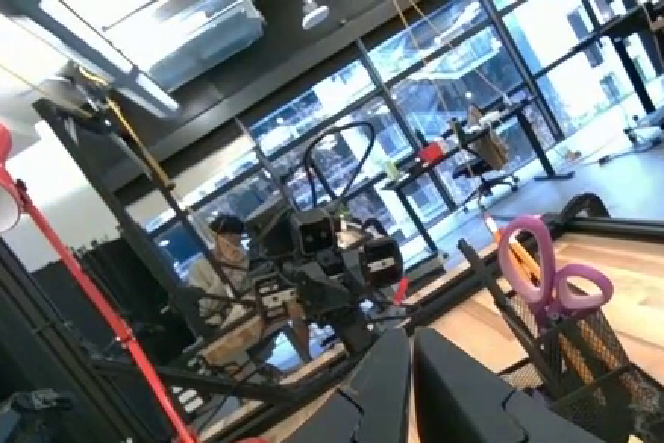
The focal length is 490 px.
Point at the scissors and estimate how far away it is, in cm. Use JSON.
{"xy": [551, 298], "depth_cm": 33.8}
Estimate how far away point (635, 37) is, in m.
3.665
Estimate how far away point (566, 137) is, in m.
4.103
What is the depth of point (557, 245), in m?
0.746
